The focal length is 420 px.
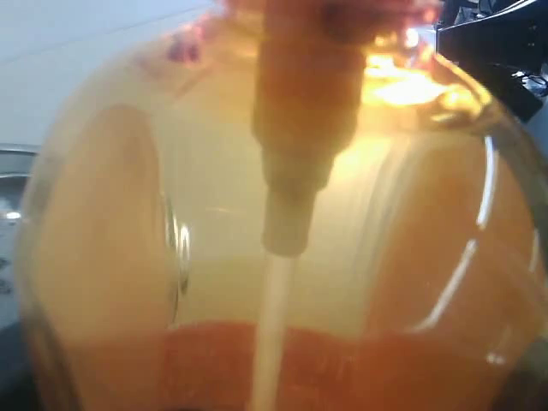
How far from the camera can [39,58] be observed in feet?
1.967

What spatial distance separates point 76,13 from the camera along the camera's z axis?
26.96 inches

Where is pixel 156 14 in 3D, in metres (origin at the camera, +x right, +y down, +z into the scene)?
(-0.248, -0.368, 0.913)

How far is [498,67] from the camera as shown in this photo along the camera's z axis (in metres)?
0.332

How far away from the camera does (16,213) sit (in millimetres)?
243

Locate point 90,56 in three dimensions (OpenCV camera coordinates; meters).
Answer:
(-0.276, -0.198, 0.646)

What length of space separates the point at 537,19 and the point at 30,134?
0.452 m

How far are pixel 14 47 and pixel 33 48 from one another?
0.034m

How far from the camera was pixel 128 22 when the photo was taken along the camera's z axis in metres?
0.823

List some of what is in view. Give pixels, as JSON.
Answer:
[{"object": "blurred translucent bottle", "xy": [385, 258]}]

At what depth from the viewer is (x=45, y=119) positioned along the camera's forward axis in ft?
1.492

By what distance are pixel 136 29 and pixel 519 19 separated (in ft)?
2.294

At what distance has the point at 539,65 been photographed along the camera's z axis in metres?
0.319

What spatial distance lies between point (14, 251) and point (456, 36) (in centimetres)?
34.2

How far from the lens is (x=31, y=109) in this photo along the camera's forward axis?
46.7 cm
